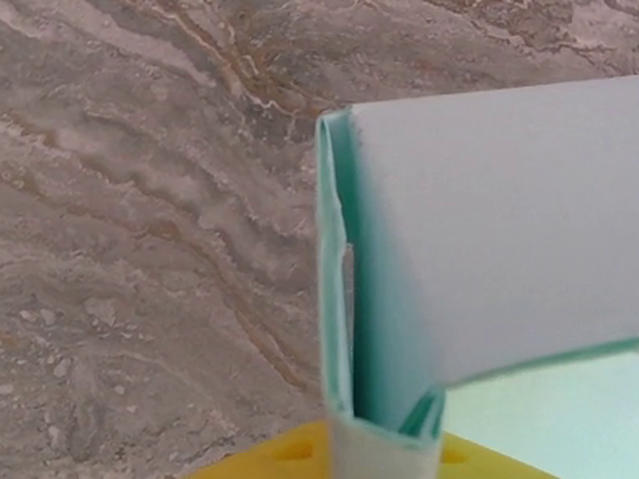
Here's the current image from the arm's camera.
Query: What distance is there between the surface at [471, 352] and the surface at [318, 7]? I need it in inches.
Result: 9.5 in
Query: So how far is the surface at [504, 465] from the surface at [4, 79]? I need it in inches.
Result: 8.7 in
Query: Guess how far the surface at [4, 79] is from the lens. I need it in inches.
Result: 9.1 in
Query: what is the distance from camera to the surface at [175, 465] minus the distance to the surface at [582, 254]
I need it in inches.
Result: 4.5 in
